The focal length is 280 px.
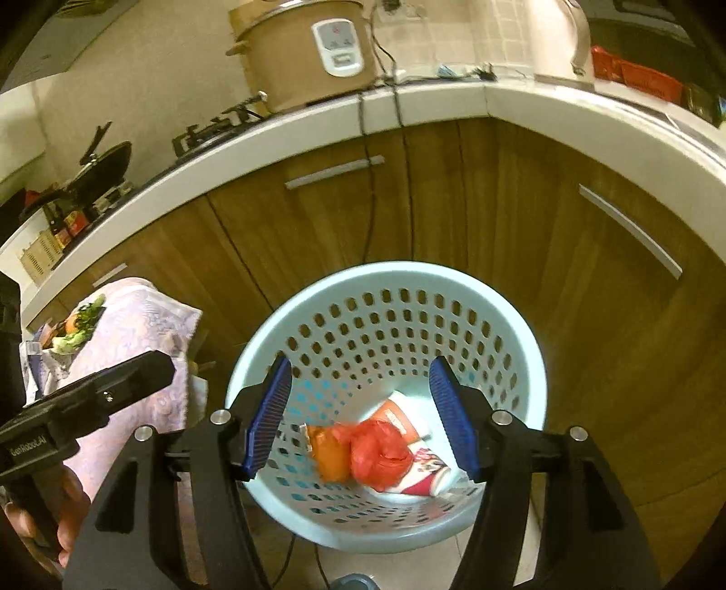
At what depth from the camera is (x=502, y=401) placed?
0.229 meters

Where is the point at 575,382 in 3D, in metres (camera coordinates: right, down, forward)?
(0.304, 0.124, 0.299)

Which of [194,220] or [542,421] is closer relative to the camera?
[542,421]

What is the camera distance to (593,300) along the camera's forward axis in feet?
0.801

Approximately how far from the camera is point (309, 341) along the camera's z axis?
317 mm

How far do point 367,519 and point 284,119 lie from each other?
478mm

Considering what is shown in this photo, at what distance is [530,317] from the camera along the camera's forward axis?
1.389 ft

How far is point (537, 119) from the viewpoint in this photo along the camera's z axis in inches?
8.70

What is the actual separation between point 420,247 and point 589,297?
0.299m

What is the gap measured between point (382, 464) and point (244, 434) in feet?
0.991

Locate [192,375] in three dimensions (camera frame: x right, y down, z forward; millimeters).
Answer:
(-187, 88, 257)

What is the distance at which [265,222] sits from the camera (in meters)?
0.411

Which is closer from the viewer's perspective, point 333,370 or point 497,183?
point 333,370

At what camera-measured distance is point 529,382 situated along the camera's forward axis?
172 mm

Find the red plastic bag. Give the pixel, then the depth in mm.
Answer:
[380, 449], 312 mm

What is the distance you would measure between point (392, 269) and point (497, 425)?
0.236 metres

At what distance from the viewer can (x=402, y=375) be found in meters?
0.409

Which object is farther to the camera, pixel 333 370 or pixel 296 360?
pixel 333 370

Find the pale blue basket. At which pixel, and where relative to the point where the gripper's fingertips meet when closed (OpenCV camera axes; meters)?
[521, 345], offset (0.125, 0.003, 0.064)
